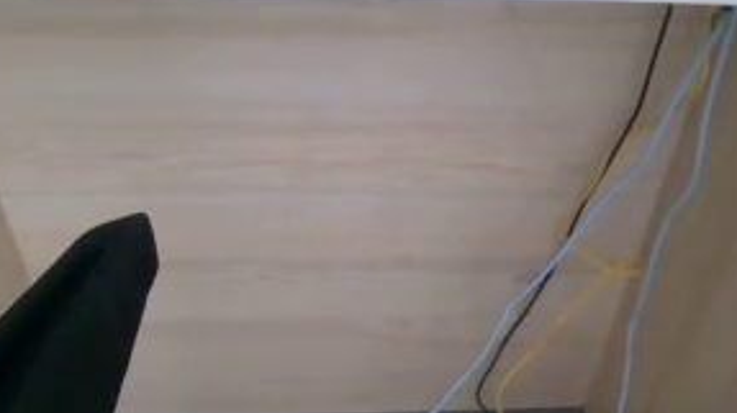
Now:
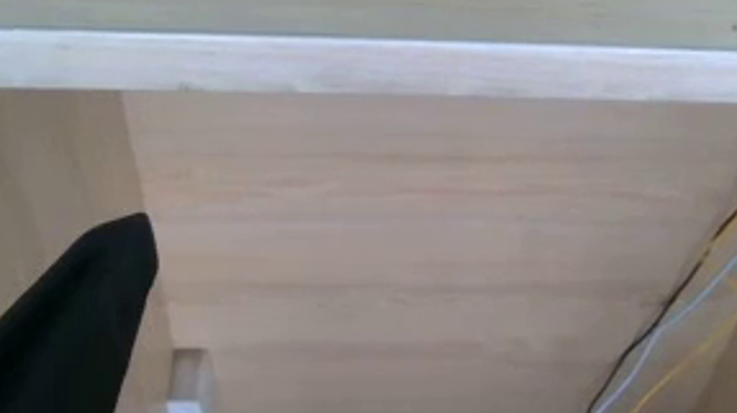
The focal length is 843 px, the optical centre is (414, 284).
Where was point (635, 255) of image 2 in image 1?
[500, 227]
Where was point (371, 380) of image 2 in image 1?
[253, 358]
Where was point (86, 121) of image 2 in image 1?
out of view
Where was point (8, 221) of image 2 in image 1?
out of view
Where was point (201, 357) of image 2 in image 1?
hidden
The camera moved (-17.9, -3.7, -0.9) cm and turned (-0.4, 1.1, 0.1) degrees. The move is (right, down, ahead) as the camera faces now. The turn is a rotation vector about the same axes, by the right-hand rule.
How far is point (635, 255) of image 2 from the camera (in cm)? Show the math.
In image 1: (500, 227)
Lens distortion: small
Without the rotation = (500, 227) rotated by (0.4, -1.1, -0.1) degrees = (484, 221)
Disparity in x = 484 - 635 = -151 px
Pixels from centre = 484 - 414 = 70 px
Depth = (focal length · move right - pixels from centre · move ahead) / disparity = (843 · (-17.9) - 70 · (-0.9)) / (-151) = (-15089.7 - (-63)) / (-151) = -15026.7 / (-151) = 99.5 cm
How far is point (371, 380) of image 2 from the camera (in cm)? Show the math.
In image 1: (253, 358)
Lens distortion: small
Without the rotation = (253, 358) rotated by (0.4, -1.1, -0.1) degrees = (236, 353)
Disparity in x = 236 - 371 = -135 px
Pixels from centre = 236 - 414 = -178 px
Depth = (focal length · move right - pixels from centre · move ahead) / disparity = (843 · (-17.9) - (-178) · (-0.9)) / (-135) = (-15089.7 - 160.2) / (-135) = -15249.9 / (-135) = 113.0 cm
